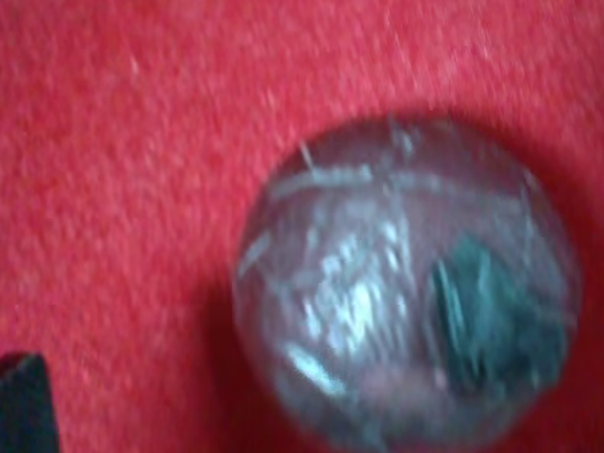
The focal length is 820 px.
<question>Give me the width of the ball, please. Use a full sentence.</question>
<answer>The ball is approximately 58 millimetres in width.</answer>
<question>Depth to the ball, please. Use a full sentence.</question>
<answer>In camera coordinates, the ball has a depth of 125 millimetres.</answer>
